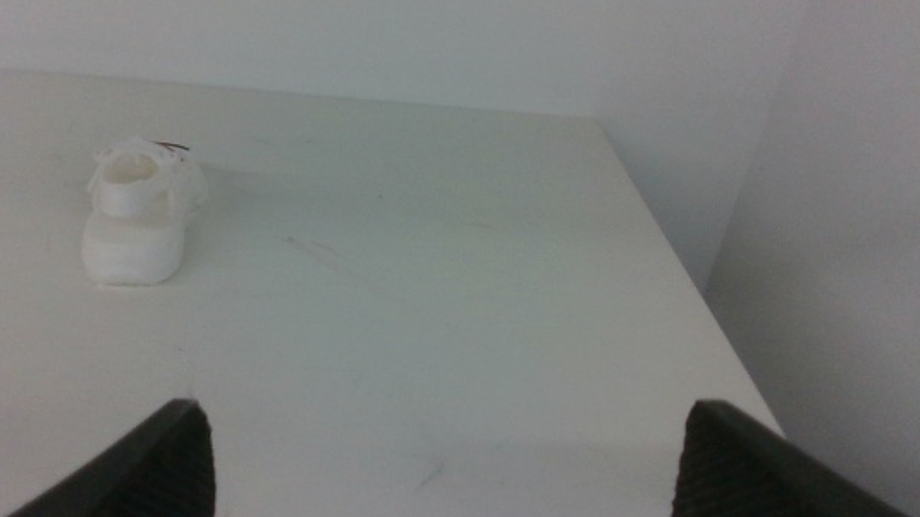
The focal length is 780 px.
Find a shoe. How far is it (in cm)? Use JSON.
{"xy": [140, 217], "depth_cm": 41.1}
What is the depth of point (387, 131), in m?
0.60
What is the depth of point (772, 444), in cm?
9.9
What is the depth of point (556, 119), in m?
0.66
